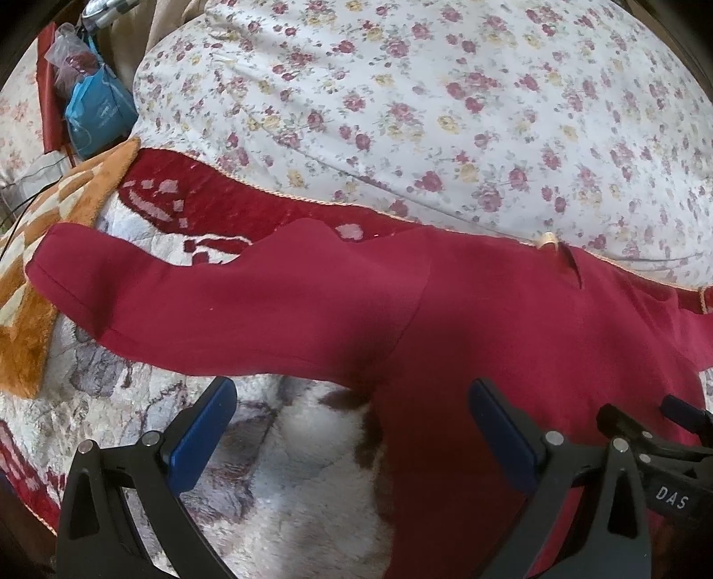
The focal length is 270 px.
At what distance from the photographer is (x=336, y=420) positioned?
0.141m

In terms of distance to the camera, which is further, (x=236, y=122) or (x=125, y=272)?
(x=236, y=122)

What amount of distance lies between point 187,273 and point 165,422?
0.504 feet

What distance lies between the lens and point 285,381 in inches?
6.23

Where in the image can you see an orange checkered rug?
[26, 321]

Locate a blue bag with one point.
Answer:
(96, 113)

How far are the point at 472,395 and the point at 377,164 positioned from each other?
28.5 cm

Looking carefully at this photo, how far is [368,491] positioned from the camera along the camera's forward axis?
0.111 meters

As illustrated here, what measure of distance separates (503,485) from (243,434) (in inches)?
5.40

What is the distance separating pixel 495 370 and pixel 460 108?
302 mm

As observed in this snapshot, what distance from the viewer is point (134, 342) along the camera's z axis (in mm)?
180

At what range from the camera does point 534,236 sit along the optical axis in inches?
11.35

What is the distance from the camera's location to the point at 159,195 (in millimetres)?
254

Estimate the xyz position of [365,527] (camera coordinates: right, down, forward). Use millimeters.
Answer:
(6, 110, 98)

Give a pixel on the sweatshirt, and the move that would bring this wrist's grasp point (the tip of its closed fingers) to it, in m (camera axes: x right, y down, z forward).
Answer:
[513, 338], offset (0.095, -0.011, 0.010)

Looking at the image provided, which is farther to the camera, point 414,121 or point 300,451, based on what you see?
point 414,121

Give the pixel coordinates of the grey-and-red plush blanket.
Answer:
[289, 481]

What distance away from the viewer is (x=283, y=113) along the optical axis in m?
0.299

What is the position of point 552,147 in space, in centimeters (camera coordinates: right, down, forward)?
(25.2, -19.0, 23.6)

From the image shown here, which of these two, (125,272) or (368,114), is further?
(368,114)

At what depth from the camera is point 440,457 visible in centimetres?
10.6
